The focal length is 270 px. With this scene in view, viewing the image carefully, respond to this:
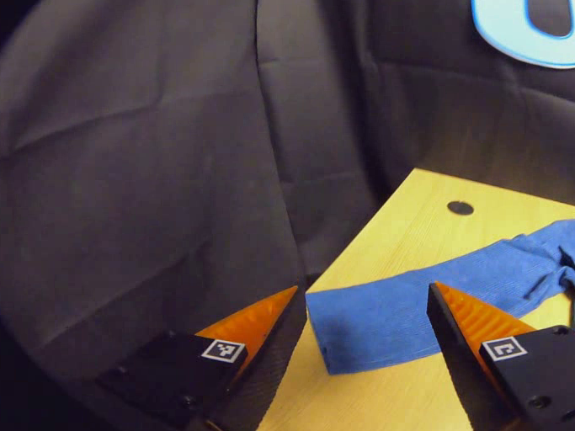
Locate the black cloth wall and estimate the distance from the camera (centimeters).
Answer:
[162, 136], 49.5 centimeters

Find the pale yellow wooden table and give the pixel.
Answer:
(381,405)

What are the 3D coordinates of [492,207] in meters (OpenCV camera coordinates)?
(0.447, -0.011, 0.467)

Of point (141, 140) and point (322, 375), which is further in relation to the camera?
point (141, 140)

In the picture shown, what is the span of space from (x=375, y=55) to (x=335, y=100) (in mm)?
172

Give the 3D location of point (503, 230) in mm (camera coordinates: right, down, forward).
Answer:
(420, 45, 409)

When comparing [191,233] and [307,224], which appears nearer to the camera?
[191,233]

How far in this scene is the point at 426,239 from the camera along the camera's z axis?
1.406 ft

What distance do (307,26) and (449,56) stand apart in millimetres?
354

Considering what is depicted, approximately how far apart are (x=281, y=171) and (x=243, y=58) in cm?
35.8

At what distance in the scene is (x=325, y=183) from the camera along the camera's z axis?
0.793 m

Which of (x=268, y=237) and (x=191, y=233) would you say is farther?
(x=268, y=237)

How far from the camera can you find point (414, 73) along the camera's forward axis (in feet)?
1.611

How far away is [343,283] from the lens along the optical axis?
376 millimetres

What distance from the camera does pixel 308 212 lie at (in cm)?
83.9

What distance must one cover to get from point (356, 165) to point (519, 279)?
1.932 ft

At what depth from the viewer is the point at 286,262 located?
810 mm

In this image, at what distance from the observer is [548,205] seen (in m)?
0.418

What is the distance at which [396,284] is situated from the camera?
346 millimetres
